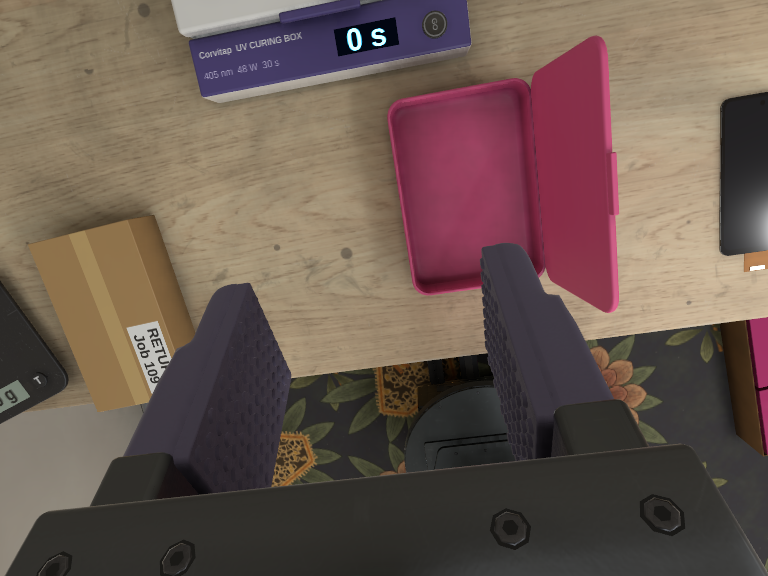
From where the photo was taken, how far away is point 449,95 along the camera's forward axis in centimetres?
42.9

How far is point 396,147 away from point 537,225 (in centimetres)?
15.7

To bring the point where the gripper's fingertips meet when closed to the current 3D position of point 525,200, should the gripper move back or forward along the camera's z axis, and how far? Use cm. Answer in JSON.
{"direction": "forward", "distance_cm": 33.8}

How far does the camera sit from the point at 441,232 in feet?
1.59

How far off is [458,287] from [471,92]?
184mm

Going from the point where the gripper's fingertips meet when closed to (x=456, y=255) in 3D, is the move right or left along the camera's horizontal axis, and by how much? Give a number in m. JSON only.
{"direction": "right", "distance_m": 0.078}

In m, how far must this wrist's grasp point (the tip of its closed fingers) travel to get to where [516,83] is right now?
0.36

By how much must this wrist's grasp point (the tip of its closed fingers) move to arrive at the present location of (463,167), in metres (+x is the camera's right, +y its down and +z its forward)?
(0.082, -0.129, 0.335)

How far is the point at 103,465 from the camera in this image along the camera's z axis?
3.599 ft

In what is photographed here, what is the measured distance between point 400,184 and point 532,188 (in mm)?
127

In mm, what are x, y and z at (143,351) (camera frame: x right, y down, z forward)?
(-251, 66, 486)

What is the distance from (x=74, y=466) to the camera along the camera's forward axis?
1.01 m

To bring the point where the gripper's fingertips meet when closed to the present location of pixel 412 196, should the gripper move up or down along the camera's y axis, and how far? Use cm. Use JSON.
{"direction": "up", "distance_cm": 10.2}

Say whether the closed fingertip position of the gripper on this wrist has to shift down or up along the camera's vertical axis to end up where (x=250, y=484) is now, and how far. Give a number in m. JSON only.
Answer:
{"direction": "down", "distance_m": 0.036}

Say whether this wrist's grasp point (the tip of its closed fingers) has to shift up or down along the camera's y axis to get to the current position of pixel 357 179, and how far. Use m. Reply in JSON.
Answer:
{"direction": "up", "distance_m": 0.120}

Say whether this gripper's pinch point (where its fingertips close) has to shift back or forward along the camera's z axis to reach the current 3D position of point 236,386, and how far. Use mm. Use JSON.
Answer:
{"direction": "back", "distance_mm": 26}

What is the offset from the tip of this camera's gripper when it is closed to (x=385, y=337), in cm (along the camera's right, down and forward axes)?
(0.4, 4.7, 38.8)

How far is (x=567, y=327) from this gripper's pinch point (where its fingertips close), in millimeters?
56

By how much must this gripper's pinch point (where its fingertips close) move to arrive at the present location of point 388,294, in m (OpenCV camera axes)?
(0.007, -0.001, 0.375)

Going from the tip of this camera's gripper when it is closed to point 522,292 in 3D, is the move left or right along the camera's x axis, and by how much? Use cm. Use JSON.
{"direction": "right", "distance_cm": 3.2}
